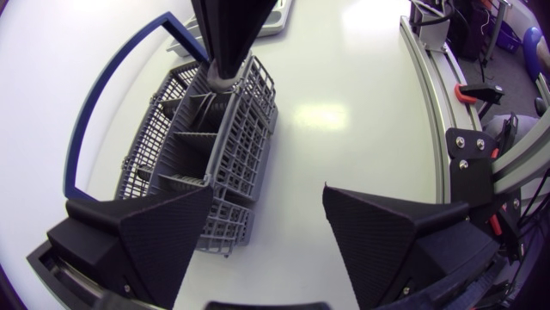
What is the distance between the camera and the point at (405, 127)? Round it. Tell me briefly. The depth of the point at (405, 127) is 22 cm.
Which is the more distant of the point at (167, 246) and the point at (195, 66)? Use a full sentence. Comparing how far the point at (167, 246) and the point at (195, 66) are from the camera, the farther is the point at (195, 66).
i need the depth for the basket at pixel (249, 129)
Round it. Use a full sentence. The camera sees the basket at pixel (249, 129) at a depth of 22 cm.
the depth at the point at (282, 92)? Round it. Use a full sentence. The estimated depth of the point at (282, 92) from the camera is 32 cm.
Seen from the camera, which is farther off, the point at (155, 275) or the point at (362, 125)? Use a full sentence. Of the point at (155, 275) and the point at (362, 125), the more remote from the camera is the point at (362, 125).
